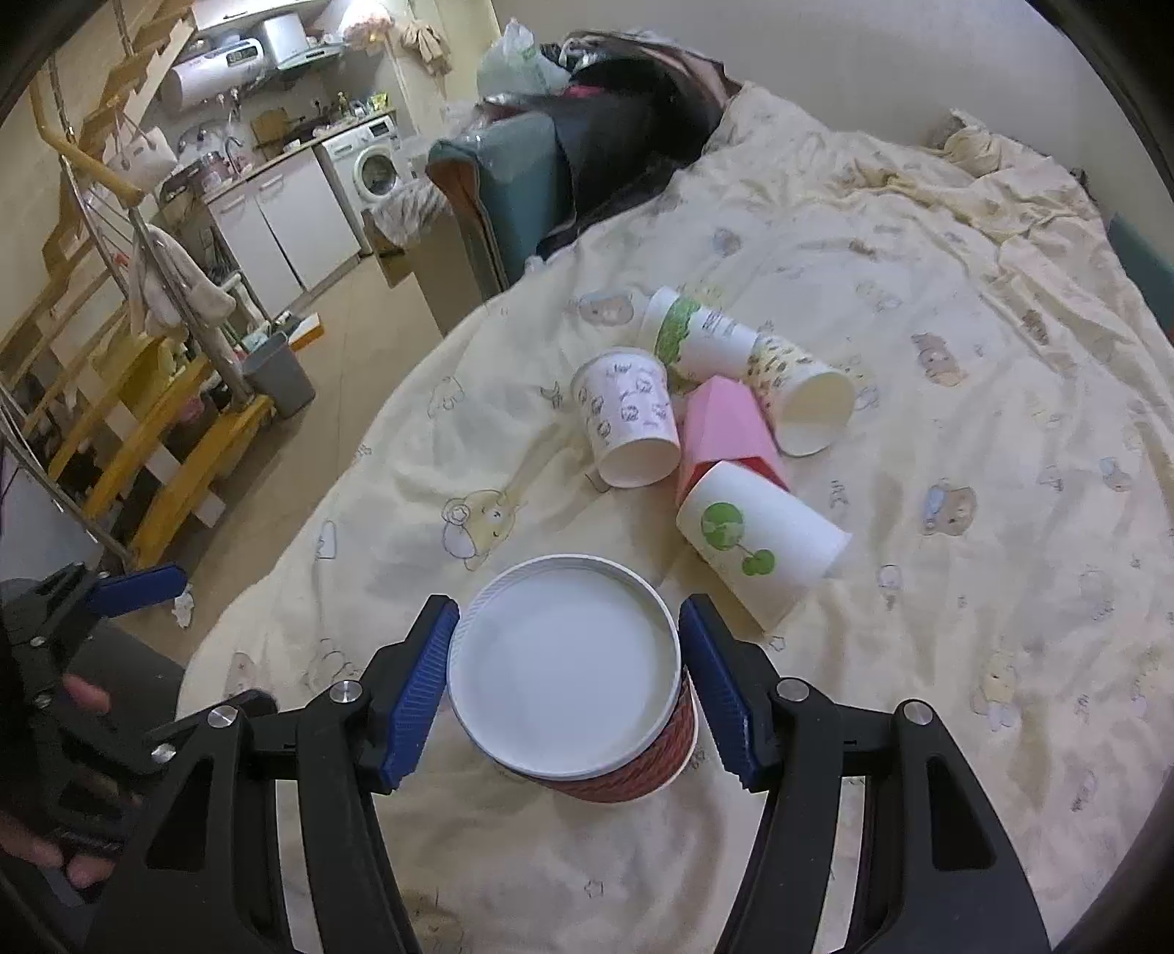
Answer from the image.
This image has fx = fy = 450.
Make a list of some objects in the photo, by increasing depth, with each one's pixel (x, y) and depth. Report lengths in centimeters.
white paper cup: [564, 669], 10.2 cm
white paper cup: [767, 546], 20.2 cm
pink paper cup: [724, 420], 26.1 cm
white paper cup: [807, 403], 26.6 cm
white paper cup: [621, 397], 27.5 cm
white paper cup: [696, 343], 30.8 cm
white plastic bag: [405, 216], 67.6 cm
gray trash bin: [273, 369], 121.5 cm
white kitchen cabinet: [241, 222], 149.3 cm
white kitchen cabinet: [299, 207], 175.0 cm
white washing machine: [357, 163], 189.1 cm

